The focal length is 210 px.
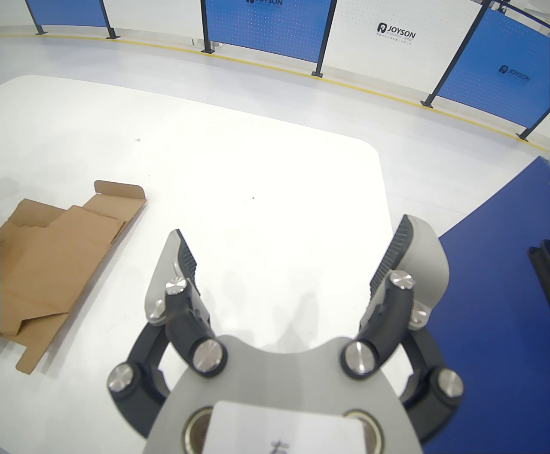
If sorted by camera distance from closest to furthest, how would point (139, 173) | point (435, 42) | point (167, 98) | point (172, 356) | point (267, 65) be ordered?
point (172, 356) < point (139, 173) < point (167, 98) < point (435, 42) < point (267, 65)

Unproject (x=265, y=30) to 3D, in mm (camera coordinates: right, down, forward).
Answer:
(-198, -2321, 2503)

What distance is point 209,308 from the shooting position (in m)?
0.224

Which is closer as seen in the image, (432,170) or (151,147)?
(151,147)

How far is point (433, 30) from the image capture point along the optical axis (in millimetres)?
2103

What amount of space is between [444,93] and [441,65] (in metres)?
0.347

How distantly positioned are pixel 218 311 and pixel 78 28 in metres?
4.798

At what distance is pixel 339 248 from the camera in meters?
0.298

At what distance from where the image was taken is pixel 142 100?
18.13 inches

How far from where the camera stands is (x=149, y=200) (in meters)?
0.298

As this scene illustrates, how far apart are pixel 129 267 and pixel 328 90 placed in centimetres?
294.1

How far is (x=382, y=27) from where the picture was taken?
2238 mm

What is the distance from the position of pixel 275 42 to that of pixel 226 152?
3056mm

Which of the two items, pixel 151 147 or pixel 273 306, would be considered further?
pixel 151 147

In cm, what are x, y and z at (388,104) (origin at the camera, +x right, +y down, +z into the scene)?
(135.6, -138.8, 256.7)

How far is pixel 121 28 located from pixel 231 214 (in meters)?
4.204

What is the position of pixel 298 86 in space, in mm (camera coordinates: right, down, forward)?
(220, -1570, 2496)

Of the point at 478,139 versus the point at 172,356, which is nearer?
the point at 172,356

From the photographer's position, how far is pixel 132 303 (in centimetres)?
21.2

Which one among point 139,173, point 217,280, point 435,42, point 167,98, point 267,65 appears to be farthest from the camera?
point 267,65

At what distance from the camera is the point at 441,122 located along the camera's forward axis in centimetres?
248.1

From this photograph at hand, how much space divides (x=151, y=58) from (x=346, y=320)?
3496 mm

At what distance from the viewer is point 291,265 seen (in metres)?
0.271
